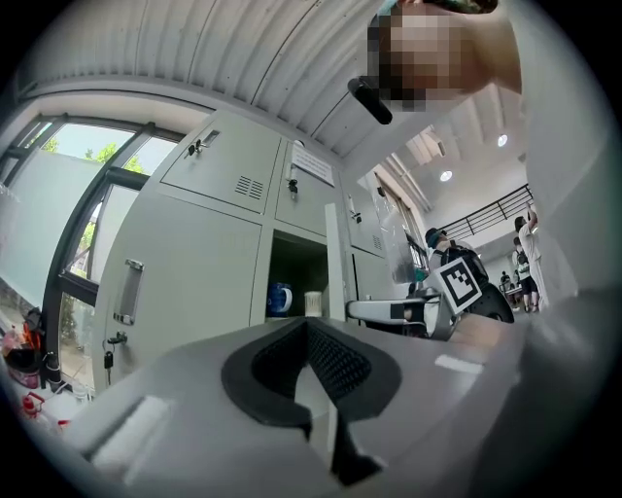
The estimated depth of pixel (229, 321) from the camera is 22.9 cm.
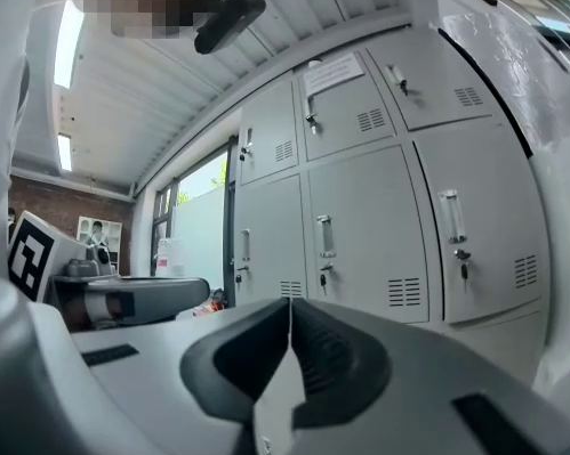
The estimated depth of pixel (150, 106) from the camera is 152.3 cm.
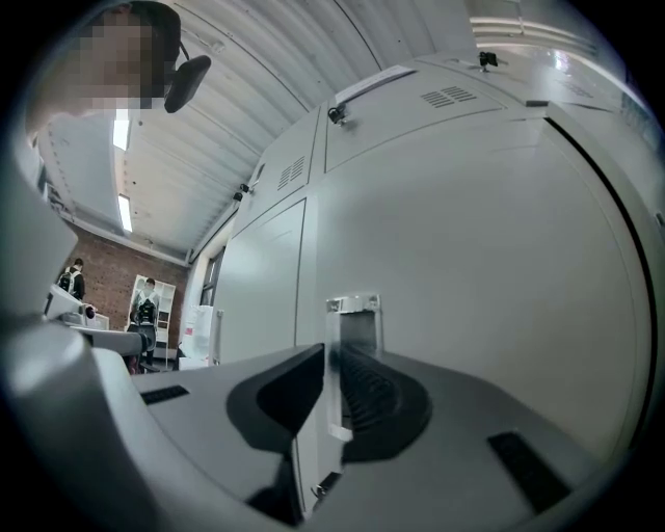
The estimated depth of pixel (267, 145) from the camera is 137.1 cm.
